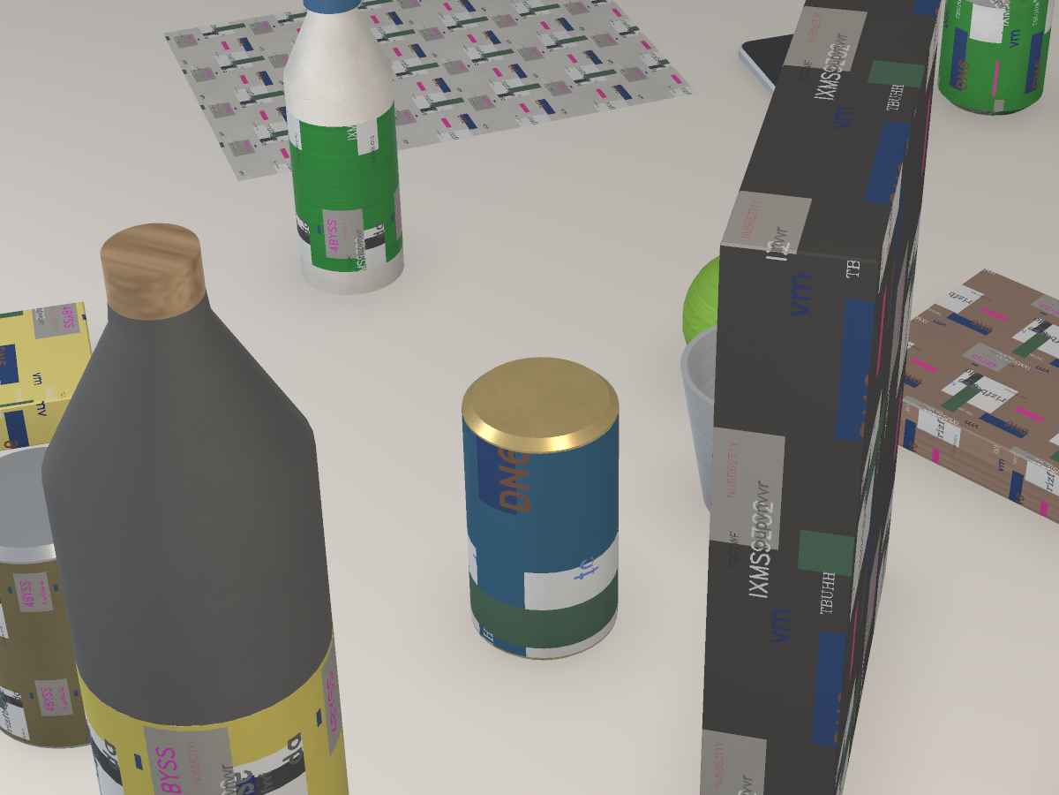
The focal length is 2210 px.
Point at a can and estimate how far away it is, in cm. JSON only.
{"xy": [542, 506], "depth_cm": 91.8}
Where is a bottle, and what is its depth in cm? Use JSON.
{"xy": [191, 548], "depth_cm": 68.1}
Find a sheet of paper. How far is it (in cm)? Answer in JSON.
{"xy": [434, 70], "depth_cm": 142.8}
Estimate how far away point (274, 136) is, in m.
1.361
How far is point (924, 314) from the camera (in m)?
1.138
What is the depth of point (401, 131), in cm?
136.3
